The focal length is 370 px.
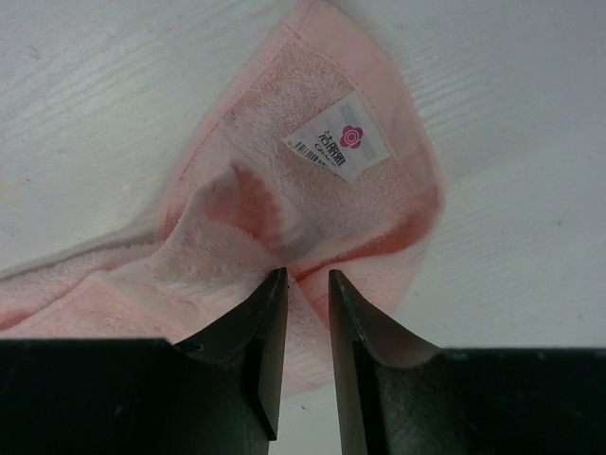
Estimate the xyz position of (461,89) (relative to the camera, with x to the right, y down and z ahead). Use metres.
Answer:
(0.056, -0.054, 0.138)

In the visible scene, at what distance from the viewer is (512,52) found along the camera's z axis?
13.1 centimetres

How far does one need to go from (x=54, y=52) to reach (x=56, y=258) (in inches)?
3.89

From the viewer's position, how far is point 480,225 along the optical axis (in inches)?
6.76

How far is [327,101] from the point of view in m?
0.140

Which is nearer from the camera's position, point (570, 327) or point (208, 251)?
point (208, 251)

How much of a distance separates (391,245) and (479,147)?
0.055 metres

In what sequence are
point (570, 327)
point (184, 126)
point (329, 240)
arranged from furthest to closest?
point (570, 327), point (329, 240), point (184, 126)

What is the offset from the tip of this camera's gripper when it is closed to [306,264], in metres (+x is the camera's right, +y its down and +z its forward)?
(-0.001, -0.003, 0.025)

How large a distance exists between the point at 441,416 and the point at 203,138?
5.38 inches

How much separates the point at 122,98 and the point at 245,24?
0.179 ft

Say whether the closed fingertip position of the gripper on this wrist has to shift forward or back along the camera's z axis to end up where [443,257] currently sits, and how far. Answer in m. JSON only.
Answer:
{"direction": "forward", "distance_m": 0.033}

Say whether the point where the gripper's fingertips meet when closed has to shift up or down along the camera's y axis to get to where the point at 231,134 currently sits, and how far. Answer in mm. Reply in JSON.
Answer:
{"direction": "up", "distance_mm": 57}

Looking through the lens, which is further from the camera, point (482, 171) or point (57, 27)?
point (482, 171)

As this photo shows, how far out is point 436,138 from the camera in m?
0.149

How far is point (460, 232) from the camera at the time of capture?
17.4 centimetres

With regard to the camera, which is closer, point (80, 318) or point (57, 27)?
point (57, 27)

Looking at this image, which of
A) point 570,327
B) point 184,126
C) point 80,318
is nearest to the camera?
point 184,126

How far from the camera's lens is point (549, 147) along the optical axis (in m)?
0.151

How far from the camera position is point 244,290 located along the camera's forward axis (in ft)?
0.517

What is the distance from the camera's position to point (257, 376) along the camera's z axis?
7.9cm

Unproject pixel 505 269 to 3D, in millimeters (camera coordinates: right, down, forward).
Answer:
(98, 18, 187)

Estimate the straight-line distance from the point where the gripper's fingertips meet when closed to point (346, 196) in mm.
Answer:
39

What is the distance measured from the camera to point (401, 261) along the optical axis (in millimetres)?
177

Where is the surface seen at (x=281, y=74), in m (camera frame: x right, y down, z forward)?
(-0.011, -0.058, 0.135)

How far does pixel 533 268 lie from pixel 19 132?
0.784 ft

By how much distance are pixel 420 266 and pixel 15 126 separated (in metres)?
0.186
